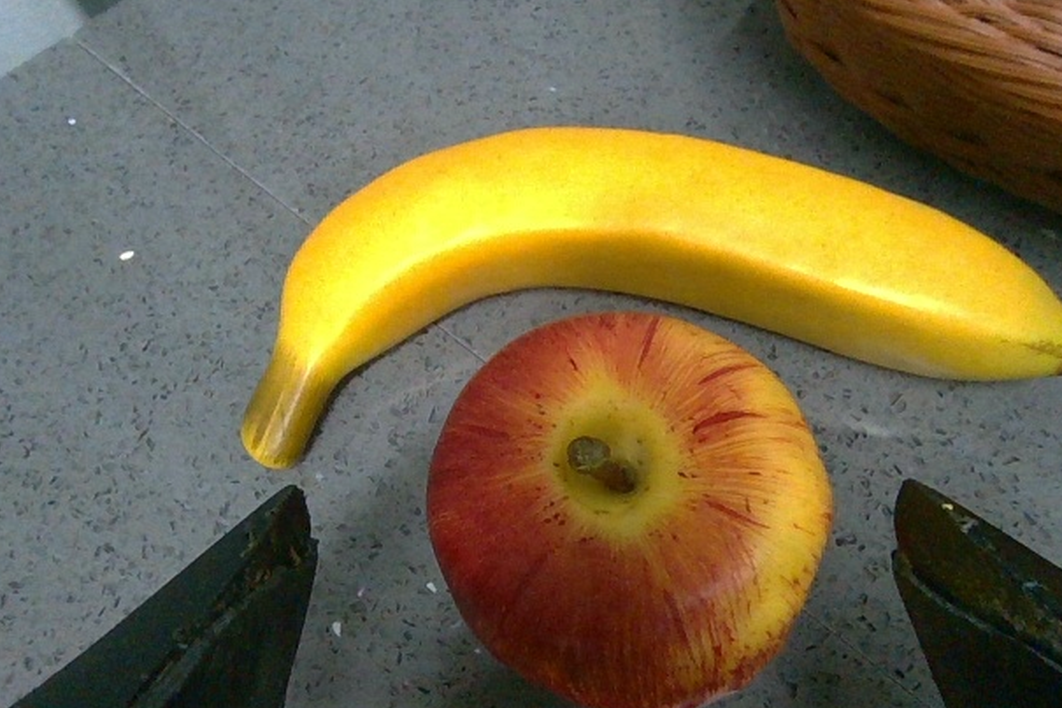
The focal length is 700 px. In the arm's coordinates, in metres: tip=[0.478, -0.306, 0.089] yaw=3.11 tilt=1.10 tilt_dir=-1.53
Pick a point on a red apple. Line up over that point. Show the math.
Red apple: pixel (632, 505)
Where the gripper would land: (587, 504)
Offset right in the image ~ 0.006 m
Offset up in the image ~ 0.000 m
Image right, in the arm's axes = (cos(yaw), sin(yaw)) = (cos(3.11), sin(3.11)) = (-1.000, 0.032)
Image up, in the arm's axes = (-sin(yaw), cos(yaw)) = (-0.032, -1.000)
Move = offset right * image right + offset up * image up = 0.006 * (-1.000, 0.032) + 0.000 * (-0.032, -1.000) = (-0.006, 0.000) m
New position = tip + move = (0.478, -0.306) + (-0.006, 0.000) = (0.472, -0.306) m
Distance to move = sqrt((-0.006)**2 + 0.000**2) = 0.006 m
Lined up before the move (within 0.02 m)? 0.006 < 0.02, so yes
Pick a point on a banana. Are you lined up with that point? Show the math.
Banana: pixel (664, 239)
Where the gripper would land: (587, 504)
Offset right in the image ~ 0.020 m
Offset up in the image ~ 0.074 m
Image right, in the arm's axes = (cos(yaw), sin(yaw)) = (cos(3.11), sin(3.11)) = (-1.000, 0.032)
Image up, in the arm's axes = (-sin(yaw), cos(yaw)) = (-0.032, -1.000)
Move = offset right * image right + offset up * image up = 0.020 * (-1.000, 0.032) + 0.074 * (-0.032, -1.000) = (-0.022, -0.073) m
New position = tip + move = (0.478, -0.306) + (-0.022, -0.073) = (0.456, -0.379) m
Distance to move = sqrt((-0.022)**2 + (-0.073)**2) = 0.076 m
Lined up (within 0.02 m)? 0.076 >= 0.02, so no
